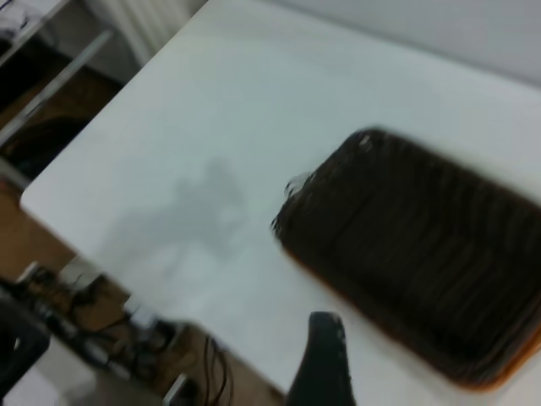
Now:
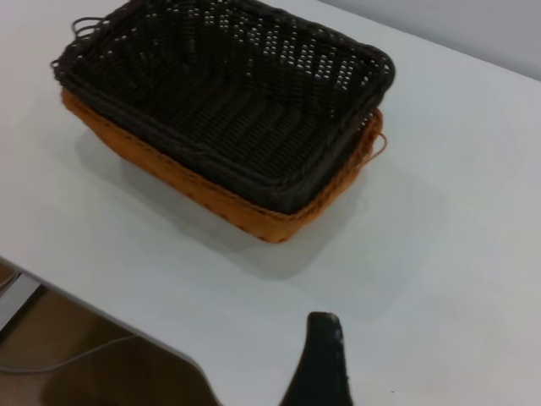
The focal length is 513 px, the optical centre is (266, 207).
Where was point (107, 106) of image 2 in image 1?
[314, 269]
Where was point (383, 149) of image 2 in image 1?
out of view
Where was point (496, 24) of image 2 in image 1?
out of view
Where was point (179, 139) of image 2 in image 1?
[372, 312]
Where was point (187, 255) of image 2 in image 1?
[382, 382]
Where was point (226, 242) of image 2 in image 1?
[418, 374]
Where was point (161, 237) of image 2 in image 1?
[360, 361]
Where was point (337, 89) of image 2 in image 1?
[531, 239]
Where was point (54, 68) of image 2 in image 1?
[273, 227]
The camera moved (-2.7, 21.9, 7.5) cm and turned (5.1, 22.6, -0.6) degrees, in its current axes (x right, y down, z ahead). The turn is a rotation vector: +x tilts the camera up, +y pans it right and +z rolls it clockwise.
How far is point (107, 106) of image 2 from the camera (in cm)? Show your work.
Match in image 1: (314, 269)
Lens distortion: small
With the camera's turn undone = (314, 269) rotated by (-5.1, -22.6, 0.6) degrees = (105, 320)
Parallax in y = 320 - 106 = 214 px
Pixels from centre = 320 - 207 = 113 px
Depth = (focal length * move down - pixels from centre * move ahead) / parallax = (513 * 21.9 - 113 * 7.5) / 214 = (11234.7 - 847.5) / 214 = 10387.2 / 214 = 48.5 cm
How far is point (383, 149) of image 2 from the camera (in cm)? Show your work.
Match in image 1: out of view, so can't triangulate
Depth by eye: about 61.2 cm
